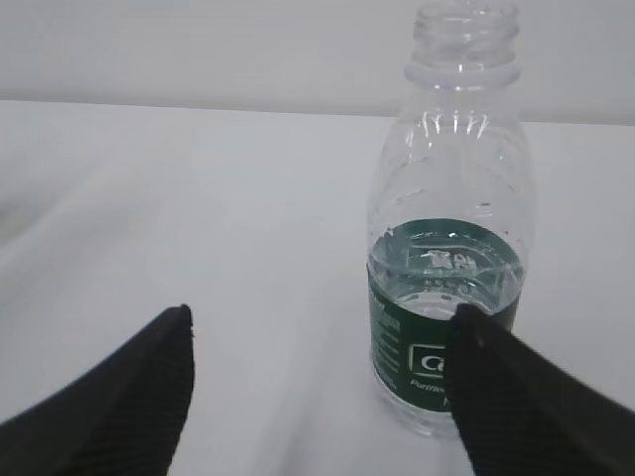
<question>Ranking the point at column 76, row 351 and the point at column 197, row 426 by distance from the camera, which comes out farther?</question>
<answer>point at column 76, row 351</answer>
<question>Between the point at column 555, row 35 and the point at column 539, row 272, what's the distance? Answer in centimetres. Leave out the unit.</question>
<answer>24.2</answer>
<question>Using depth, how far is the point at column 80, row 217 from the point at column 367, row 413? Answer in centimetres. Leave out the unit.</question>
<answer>26.9</answer>
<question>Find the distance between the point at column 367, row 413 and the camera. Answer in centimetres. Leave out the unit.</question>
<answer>22.8</answer>
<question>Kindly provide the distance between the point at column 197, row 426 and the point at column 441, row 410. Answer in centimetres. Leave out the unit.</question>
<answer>11.2</answer>
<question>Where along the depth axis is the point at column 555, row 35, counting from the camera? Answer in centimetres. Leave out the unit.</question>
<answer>42.5</answer>
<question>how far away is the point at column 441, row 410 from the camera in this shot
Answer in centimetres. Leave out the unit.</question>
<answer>19.7</answer>
